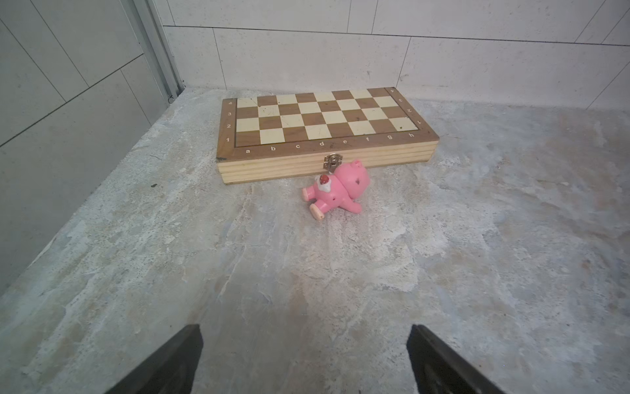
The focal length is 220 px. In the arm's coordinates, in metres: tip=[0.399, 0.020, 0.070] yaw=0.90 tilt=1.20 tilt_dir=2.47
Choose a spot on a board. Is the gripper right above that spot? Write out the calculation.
Board: at (279, 133)
Spot straight below the gripper: (302, 364)
Error right in the image: about -0.026 m
Error up in the image: about 0.199 m
Image right, in the arm's axes = (cos(yaw), sin(yaw)) = (cos(0.90), sin(0.90)) = (0.622, 0.783)
Image up, in the arm's axes = (-sin(yaw), cos(yaw)) = (-0.783, 0.622)
Move = error right * image right + error up * image up = -0.026 * (0.622, 0.783) + 0.199 * (-0.783, 0.622) = (-0.172, 0.103) m
New position = tip + move = (0.399, 0.020) + (-0.172, 0.103) = (0.227, 0.123) m
Distance to move = sqrt((-0.172)^2 + 0.103^2) = 0.200 m
Lined up (within 0.02 m)? 0.200 >= 0.02, so no
